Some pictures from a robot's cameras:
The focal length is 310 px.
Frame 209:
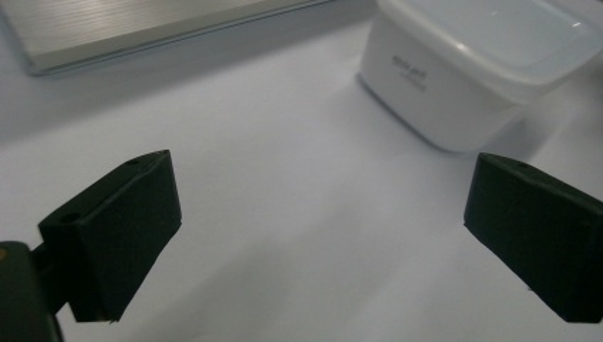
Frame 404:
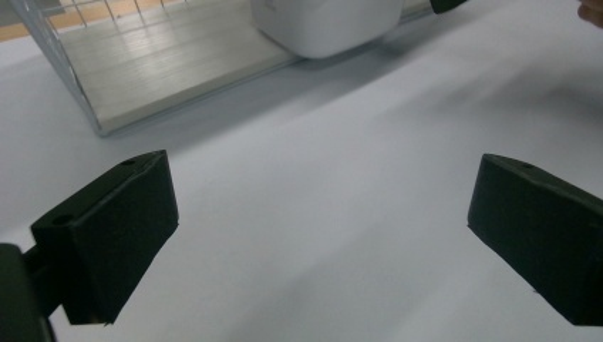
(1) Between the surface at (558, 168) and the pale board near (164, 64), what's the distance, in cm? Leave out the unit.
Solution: 29.9
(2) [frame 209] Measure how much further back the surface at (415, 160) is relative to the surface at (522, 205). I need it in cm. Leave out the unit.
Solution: 11.9
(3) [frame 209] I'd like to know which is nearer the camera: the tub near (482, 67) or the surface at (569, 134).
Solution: tub near (482, 67)
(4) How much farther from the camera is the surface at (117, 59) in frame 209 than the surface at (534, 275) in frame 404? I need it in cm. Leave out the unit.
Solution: 12.9
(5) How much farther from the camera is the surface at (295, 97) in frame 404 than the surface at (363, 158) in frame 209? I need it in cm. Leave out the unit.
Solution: 6.1
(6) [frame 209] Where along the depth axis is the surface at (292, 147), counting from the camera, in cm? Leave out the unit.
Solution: 18.4
